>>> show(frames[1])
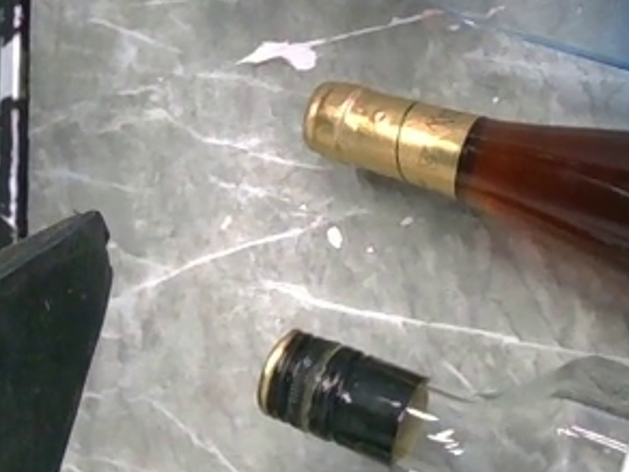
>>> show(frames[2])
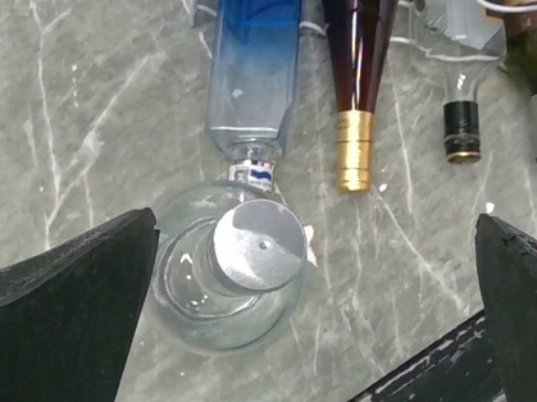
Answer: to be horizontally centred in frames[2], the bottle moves left.
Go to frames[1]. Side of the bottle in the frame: right.
